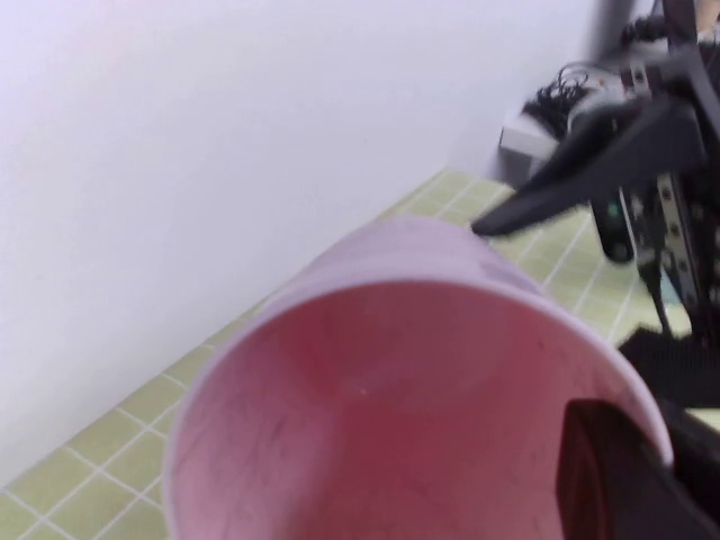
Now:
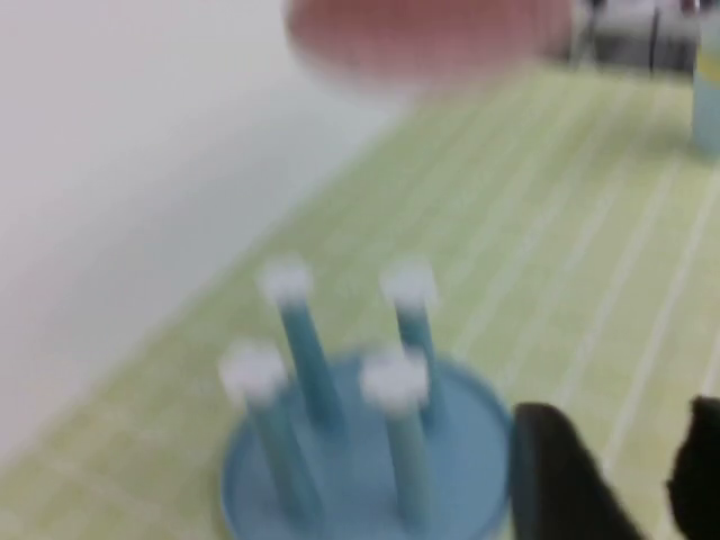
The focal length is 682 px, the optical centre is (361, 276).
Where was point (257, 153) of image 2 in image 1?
[246, 244]
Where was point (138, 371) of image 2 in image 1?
[104, 447]
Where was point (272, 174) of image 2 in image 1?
[255, 265]
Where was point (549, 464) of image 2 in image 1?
on the gripper
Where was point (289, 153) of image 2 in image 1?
[273, 247]
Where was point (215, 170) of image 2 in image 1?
[208, 255]
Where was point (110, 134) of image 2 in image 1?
[127, 211]
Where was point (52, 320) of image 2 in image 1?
[32, 385]
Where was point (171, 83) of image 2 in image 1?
[188, 172]
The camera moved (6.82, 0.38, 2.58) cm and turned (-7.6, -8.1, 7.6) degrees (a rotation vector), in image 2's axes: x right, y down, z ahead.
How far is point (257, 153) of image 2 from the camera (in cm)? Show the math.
Same point in image 1: (246, 244)
Lens distortion: small
Corrected for the turn = (246, 244) rotated by (7.6, 8.1, -7.6) degrees = (333, 163)
Parallax in x = 333 - 257 = 76 px
Pixels from centre = 333 - 361 = -28 px
Depth = (focal length · move right - pixels from centre · move ahead) / parallax = (682 · 6.82 - (-28) · 2.58) / 76 = (4651.24 - (-72.24)) / 76 = 4723.48 / 76 = 62.2 cm
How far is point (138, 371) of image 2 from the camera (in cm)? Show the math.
Same point in image 1: (104, 447)
Lens distortion: small
Corrected for the turn = (104, 447) rotated by (7.6, 8.1, -7.6) degrees = (231, 373)
Parallax in x = 231 - 138 = 93 px
Pixels from centre = 231 - 361 = -130 px
Depth = (focal length · move right - pixels from centre · move ahead) / parallax = (682 · 6.82 - (-130) · 2.58) / 93 = (4651.24 - (-335.4)) / 93 = 4986.64 / 93 = 53.6 cm
